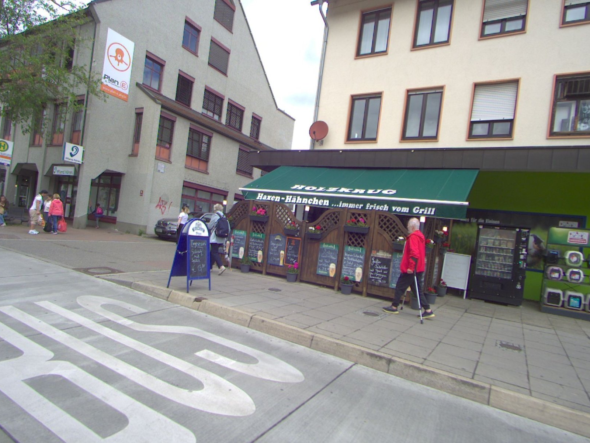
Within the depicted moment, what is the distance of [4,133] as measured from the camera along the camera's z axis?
22504mm

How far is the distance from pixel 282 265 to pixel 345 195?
2.38m

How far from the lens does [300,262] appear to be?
905cm

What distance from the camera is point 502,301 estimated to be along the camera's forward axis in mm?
9166

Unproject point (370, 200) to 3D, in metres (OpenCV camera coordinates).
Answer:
(1.71, -0.46, 8.39)

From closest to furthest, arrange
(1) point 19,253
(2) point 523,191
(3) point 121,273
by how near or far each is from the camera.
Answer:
(3) point 121,273 < (1) point 19,253 < (2) point 523,191

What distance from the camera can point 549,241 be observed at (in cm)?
943

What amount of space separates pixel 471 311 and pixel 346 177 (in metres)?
4.54

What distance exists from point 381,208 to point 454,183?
1823 mm

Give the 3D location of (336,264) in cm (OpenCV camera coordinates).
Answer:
(97, 97, 854)

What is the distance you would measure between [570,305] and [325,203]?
6.22 meters

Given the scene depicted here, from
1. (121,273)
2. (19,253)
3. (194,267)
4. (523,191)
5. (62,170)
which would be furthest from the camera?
(62,170)

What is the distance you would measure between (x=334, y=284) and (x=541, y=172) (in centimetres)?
672

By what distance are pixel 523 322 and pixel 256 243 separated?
20.6 ft

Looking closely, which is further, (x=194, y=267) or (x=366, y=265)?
(x=366, y=265)

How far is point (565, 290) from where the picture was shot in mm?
9820

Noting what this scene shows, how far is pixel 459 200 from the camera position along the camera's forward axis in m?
7.59

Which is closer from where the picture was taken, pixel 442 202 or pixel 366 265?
pixel 442 202

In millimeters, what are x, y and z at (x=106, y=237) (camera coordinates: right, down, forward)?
(-8201, 675, 15491)

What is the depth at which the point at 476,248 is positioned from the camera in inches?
433

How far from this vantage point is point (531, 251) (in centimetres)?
1034

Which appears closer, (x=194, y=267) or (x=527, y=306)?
(x=194, y=267)

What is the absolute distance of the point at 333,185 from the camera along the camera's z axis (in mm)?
9754
